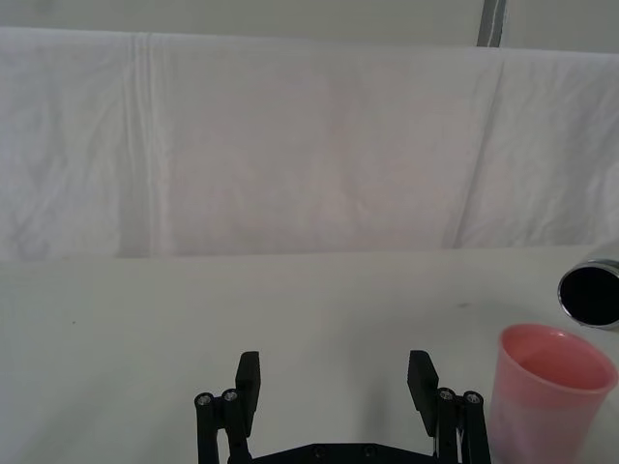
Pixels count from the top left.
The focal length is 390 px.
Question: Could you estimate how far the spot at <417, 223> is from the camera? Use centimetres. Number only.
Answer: 64.7

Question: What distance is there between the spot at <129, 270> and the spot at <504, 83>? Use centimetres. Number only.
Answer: 60.6

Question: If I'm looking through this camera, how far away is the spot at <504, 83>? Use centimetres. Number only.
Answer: 56.6

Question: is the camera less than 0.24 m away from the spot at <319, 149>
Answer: Nope.

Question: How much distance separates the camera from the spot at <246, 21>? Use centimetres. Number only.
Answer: 56.9

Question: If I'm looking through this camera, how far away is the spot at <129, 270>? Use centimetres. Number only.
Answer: 53.1

